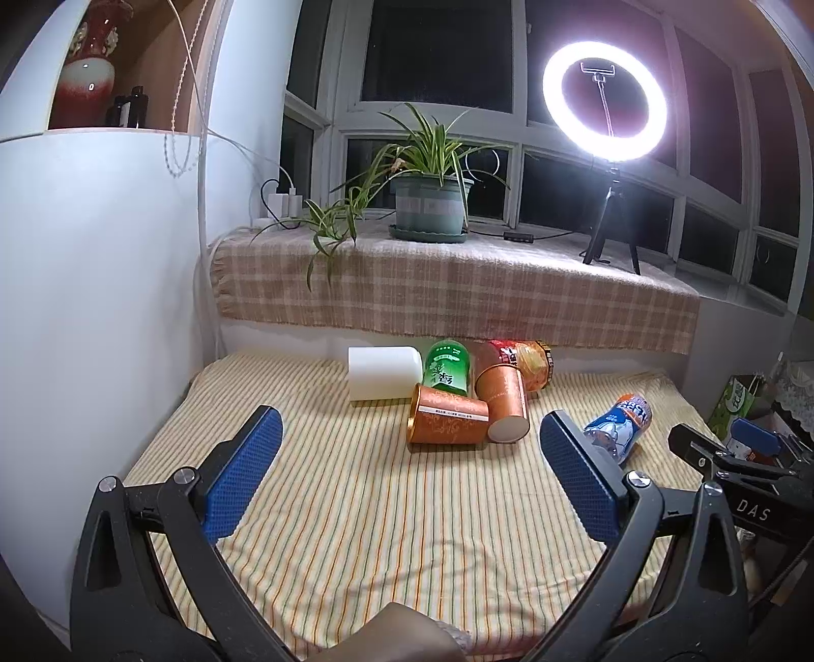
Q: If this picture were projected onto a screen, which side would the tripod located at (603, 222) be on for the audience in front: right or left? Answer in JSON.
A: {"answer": "right"}
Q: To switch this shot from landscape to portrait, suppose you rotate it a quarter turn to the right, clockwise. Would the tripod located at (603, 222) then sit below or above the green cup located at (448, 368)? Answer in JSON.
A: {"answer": "below"}
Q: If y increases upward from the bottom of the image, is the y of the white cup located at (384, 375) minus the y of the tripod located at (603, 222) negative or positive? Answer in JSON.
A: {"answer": "negative"}
